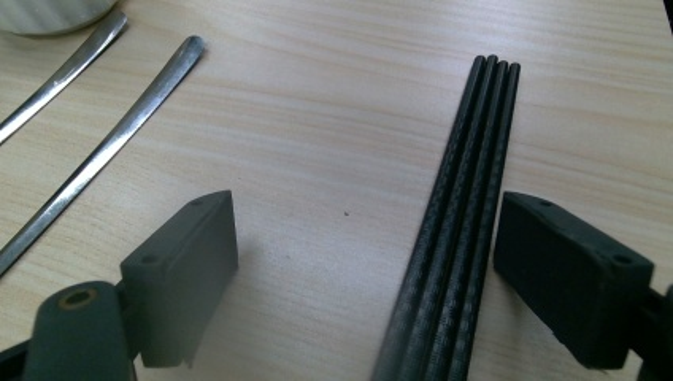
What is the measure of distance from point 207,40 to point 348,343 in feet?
0.448

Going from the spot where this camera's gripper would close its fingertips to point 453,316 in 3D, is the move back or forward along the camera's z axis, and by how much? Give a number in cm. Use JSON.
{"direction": "back", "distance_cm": 1.9}

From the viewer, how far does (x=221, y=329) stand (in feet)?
0.309

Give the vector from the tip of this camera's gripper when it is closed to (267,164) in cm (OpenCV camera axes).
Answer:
(-3.3, -1.5, 0.8)

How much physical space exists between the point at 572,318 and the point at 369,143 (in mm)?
79

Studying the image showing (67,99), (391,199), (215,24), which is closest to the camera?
(391,199)

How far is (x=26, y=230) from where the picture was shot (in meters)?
0.108

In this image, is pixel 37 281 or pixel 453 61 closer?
pixel 37 281

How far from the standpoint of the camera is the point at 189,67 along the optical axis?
14.2 centimetres

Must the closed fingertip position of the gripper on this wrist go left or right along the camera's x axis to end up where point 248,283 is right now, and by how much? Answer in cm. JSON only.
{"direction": "left", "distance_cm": 3.4}

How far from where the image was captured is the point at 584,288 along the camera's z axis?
62 millimetres

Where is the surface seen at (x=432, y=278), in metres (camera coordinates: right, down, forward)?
(0.028, 0.026, 0.099)

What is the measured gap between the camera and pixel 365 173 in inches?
4.67

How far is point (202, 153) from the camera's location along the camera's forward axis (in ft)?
0.403

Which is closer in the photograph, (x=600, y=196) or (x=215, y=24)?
(x=600, y=196)

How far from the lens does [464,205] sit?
0.110 m

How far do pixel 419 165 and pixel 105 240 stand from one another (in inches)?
4.12

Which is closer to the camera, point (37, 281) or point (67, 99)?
point (37, 281)

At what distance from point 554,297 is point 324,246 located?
0.198 feet

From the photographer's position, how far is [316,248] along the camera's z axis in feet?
0.347

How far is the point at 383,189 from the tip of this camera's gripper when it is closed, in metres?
0.010

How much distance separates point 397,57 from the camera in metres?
0.146

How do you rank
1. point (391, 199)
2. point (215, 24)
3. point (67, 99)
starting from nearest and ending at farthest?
point (391, 199), point (67, 99), point (215, 24)

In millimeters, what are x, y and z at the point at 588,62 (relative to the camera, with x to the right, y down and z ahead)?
(107, -54, 145)

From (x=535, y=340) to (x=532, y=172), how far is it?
0.182ft

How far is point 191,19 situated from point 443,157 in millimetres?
130

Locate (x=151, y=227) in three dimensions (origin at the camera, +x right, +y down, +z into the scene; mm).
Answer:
(-58, 12, 109)
